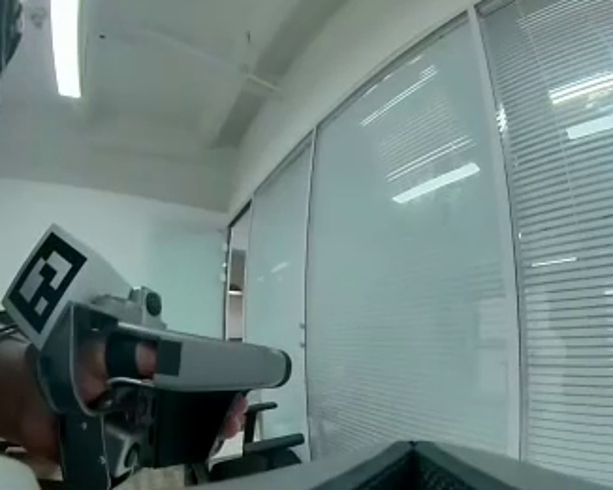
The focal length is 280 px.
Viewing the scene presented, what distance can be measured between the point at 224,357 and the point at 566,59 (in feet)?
3.157

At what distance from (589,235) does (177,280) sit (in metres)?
3.397

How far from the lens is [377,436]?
85.7cm

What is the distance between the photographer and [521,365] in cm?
47.4

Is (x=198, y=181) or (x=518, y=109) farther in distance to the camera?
(x=198, y=181)

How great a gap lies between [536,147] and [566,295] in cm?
39.2

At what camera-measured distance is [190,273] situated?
3.208 m

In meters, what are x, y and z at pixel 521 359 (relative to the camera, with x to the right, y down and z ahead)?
(0.471, 0.258, 0.477)

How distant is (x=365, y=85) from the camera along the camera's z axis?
1340mm

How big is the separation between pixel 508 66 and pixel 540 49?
110mm

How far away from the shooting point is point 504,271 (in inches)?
22.36

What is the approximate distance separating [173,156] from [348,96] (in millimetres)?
2699

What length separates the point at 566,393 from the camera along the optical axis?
1.205ft

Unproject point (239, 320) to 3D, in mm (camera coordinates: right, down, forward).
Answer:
(-721, 760, 3066)

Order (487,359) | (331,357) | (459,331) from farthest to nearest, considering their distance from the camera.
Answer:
(331,357), (459,331), (487,359)

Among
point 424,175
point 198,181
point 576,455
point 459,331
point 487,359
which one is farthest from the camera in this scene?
point 198,181

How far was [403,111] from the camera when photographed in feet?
3.464

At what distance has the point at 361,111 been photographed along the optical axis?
4.342 feet

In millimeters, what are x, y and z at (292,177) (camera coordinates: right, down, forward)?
(-98, -425, 1884)

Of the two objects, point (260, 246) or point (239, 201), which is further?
point (239, 201)

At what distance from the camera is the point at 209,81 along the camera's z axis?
2.853 metres

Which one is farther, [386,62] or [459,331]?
[386,62]

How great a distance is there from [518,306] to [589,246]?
0.218 meters
